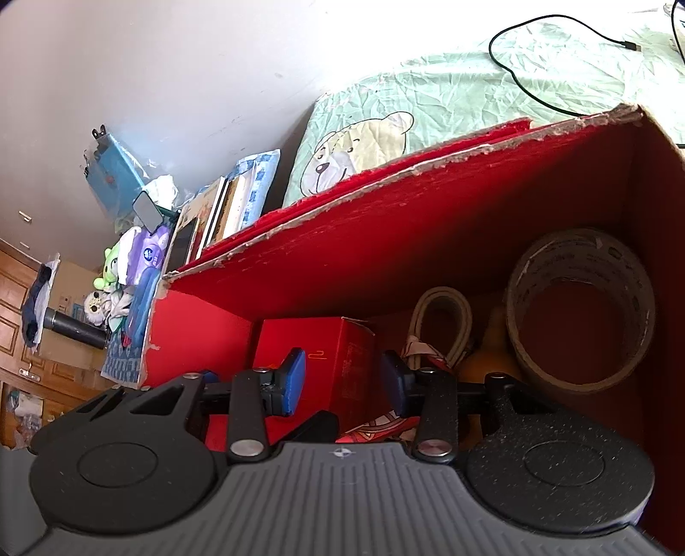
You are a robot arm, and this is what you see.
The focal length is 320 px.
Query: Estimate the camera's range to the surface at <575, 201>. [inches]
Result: 4.7
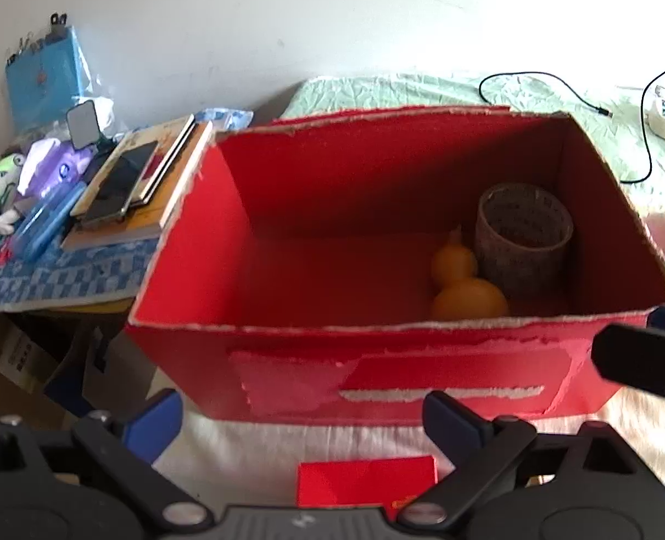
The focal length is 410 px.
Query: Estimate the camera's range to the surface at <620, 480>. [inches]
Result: 2.3
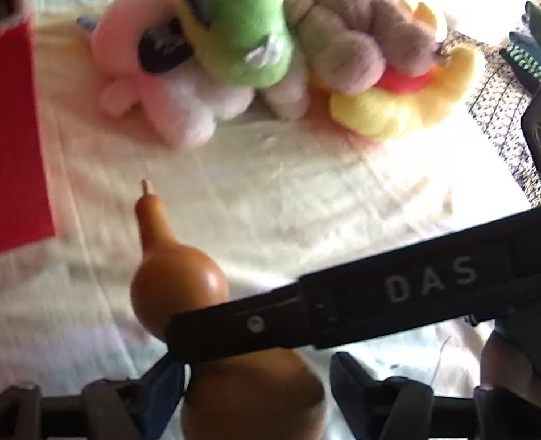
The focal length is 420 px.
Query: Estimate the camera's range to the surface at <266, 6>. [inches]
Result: 8.6
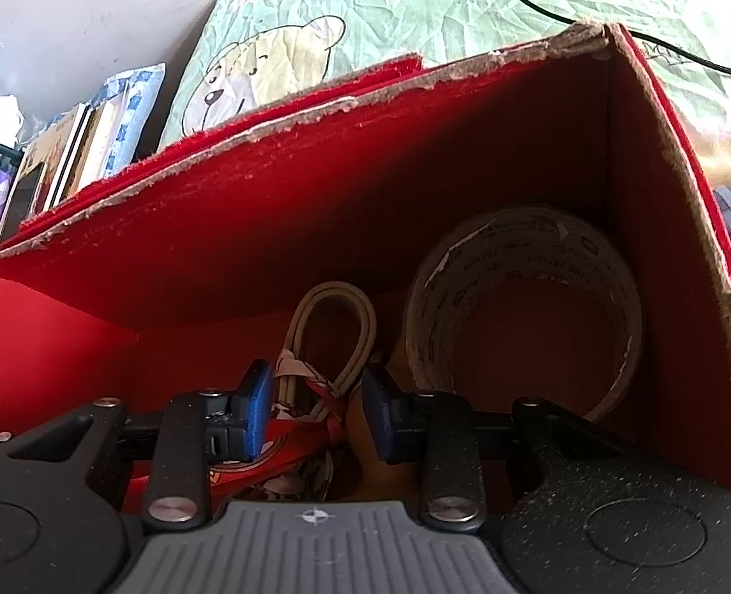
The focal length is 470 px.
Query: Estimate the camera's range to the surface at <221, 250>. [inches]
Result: 7.5
